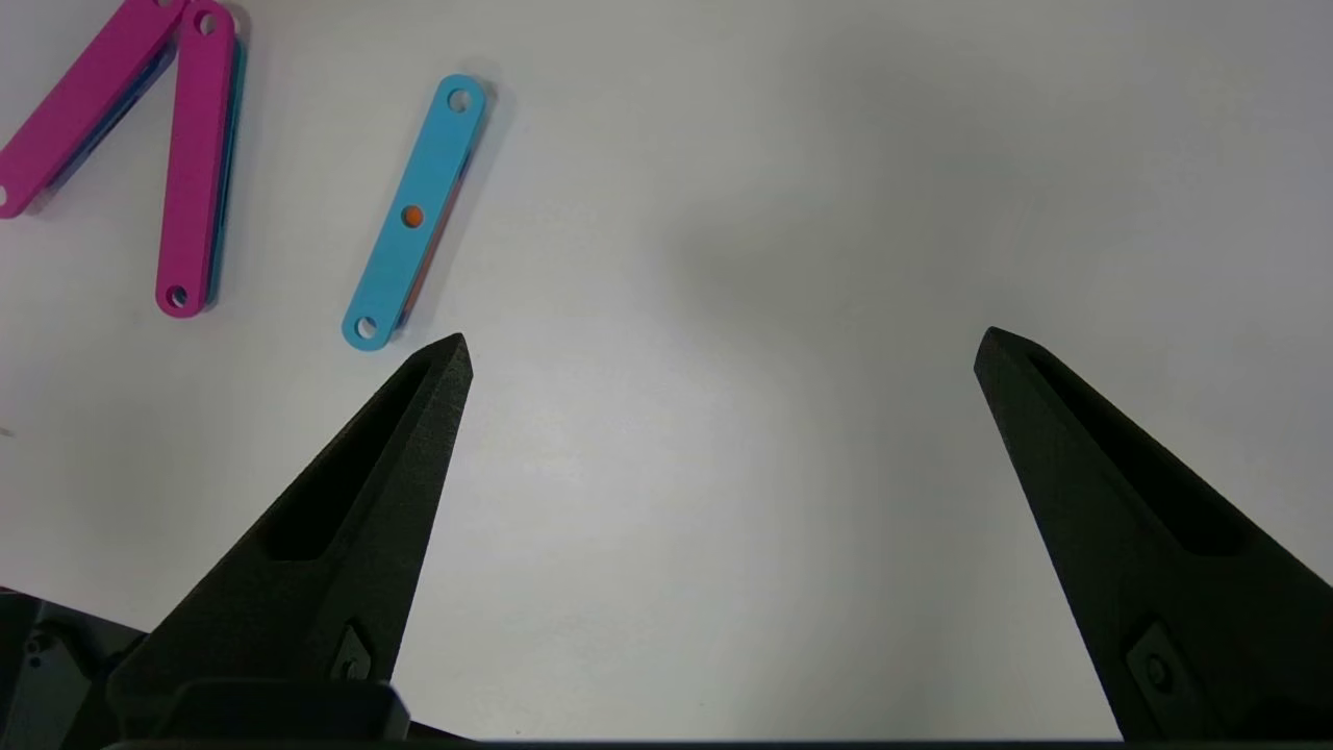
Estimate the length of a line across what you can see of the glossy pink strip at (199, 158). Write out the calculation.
True span ≈ 2.3 cm
Endpoints: (169, 156), (223, 161)
Apparent span = √((223 - 169)² + (161 - 156)²) = 54 px
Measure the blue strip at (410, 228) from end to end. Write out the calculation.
True span ≈ 11.8 cm
Endpoints: (362, 349), (471, 78)
Apparent span = √((471 - 362)² + (349 - 78)²) = 292 px
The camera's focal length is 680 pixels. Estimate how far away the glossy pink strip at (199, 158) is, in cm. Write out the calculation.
Distance from the camera = focal length · true span / apparent span = 680 · 2.3 / 54 = 29.0 cm
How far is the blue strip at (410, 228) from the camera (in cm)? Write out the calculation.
Distance from the camera = focal length · true span / apparent span = 680 · 11.8 / 292 = 27.5 cm
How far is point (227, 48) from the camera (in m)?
0.27
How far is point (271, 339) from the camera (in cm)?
29.8
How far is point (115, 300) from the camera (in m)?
0.30
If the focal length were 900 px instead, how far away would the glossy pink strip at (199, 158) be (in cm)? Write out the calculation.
Distance from the camera = focal length · true span / apparent span = 900 · 2.3 / 54 = 38.3 cm
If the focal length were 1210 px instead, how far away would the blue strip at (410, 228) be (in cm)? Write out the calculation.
Distance from the camera = focal length · true span / apparent span = 1210 · 11.8 / 292 = 48.9 cm
